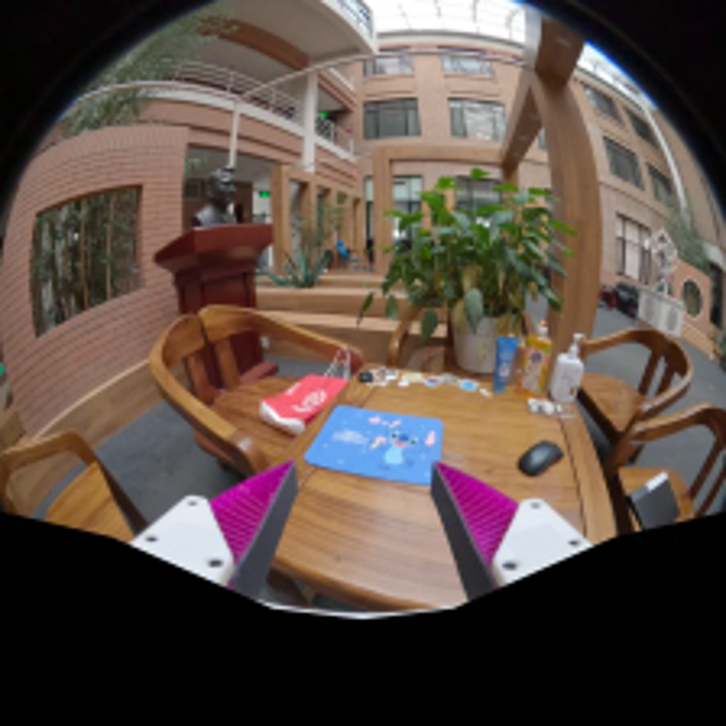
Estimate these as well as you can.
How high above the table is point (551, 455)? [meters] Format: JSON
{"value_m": 0.031}
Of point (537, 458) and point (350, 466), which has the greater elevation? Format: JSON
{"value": "point (537, 458)"}
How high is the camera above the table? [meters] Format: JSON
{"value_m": 0.389}
